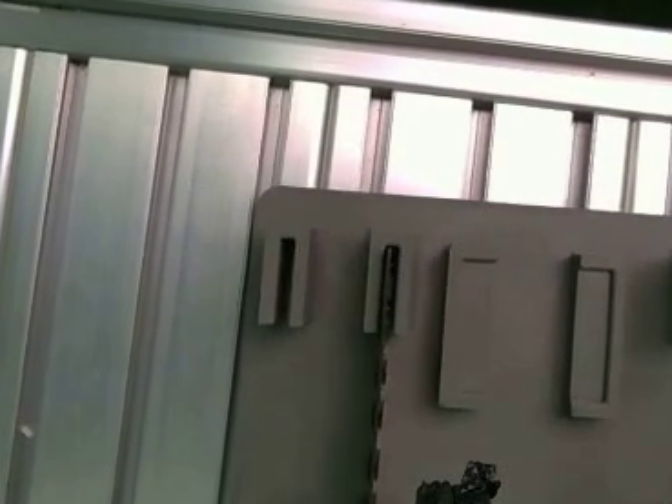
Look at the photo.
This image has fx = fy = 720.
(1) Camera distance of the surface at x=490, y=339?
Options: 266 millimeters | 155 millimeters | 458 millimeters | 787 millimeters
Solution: 266 millimeters
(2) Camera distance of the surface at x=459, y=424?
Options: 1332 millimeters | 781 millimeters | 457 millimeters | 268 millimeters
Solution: 268 millimeters
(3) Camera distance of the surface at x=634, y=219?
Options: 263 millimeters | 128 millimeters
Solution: 263 millimeters
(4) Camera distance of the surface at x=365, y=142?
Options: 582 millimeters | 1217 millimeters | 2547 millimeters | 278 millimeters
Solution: 278 millimeters
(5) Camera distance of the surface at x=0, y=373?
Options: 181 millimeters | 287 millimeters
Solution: 287 millimeters
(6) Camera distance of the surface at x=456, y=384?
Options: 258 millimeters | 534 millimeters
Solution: 258 millimeters
